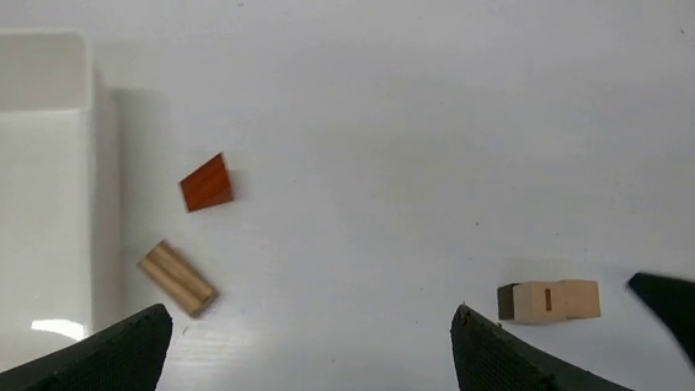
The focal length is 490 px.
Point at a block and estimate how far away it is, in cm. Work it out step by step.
Location: (206, 188)
Edge pixels: (200, 166), (211, 205)
Size in pixels = √((211 - 200)² + (205 - 166)²) = 41 px
Real size ≈ 3.4 cm
Distance = focal length × real size / size in pixels = 490 × 3.4 / 41 = 40.6 cm
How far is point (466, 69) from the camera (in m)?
0.489
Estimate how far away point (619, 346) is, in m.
0.447
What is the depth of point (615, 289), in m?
0.459
